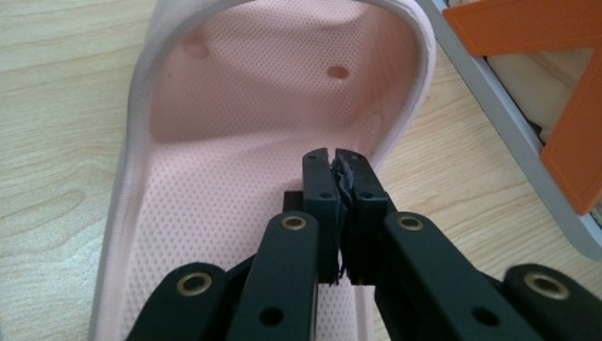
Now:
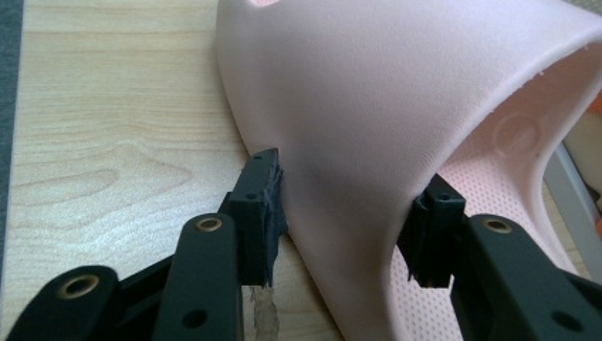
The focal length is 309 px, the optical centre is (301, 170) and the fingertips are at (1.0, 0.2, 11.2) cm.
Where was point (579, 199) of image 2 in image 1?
[523, 134]
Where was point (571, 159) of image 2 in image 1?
[507, 92]
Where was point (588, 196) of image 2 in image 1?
[530, 129]
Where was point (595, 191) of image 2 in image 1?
[536, 124]
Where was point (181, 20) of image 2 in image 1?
[117, 38]
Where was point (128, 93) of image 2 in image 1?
[79, 117]
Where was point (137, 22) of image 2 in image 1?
[75, 48]
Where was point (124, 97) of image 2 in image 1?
[76, 121]
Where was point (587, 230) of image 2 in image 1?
[534, 162]
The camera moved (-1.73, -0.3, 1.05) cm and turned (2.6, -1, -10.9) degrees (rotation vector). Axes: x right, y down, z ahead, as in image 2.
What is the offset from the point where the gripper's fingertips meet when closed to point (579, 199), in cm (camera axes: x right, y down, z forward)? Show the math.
In image 1: (523, 134)
Lens distortion: small
Corrected for the turn = (523, 134) rotated by (-2.6, 1, 10.9) degrees = (533, 191)
Disparity in x = 533 − 579 = -46 px
Pixels from centre = 533 − 301 = 232 px
Depth = (focal length × move right − pixels from centre × move ahead) / disparity = (309 × (-1.73) − 232 × 1.05) / (-46) = (-534.57 − 243.6) / (-46) = -778.17 / (-46) = 16.9 cm
Right of the camera ≈ 15.4 cm
Down from the camera ≈ 1.6 cm
From the fingertips = (right, down, depth) − fingertips = (15.4, 1.6, 16.9) − (1.0, 0.2, 11.2) = (14.4, 1.4, 5.7) cm
Between the fingers? no
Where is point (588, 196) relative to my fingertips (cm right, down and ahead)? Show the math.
In image 1: (530, 129)
Lens distortion: small
Corrected for the turn = (530, 129) rotated by (-2.6, 1, 10.9) degrees = (540, 188)
Disparity in x = 540 − 588 = -48 px
Pixels from centre = 540 − 301 = 239 px
Depth = (focal length × move right − pixels from centre × move ahead) / disparity = (309 × (-1.73) − 239 × 1.05) / (-48) = (-534.57 − 250.95) / (-48) = -785.52 / (-48) = 16.4 cm
Right of the camera ≈ 15.4 cm
Down from the camera ≈ 1.4 cm
From the fingertips = (right, down, depth) − fingertips = (15.4, 1.4, 16.4) − (1.0, 0.2, 11.2) = (14.4, 1.2, 5.2) cm
Between the fingers? no
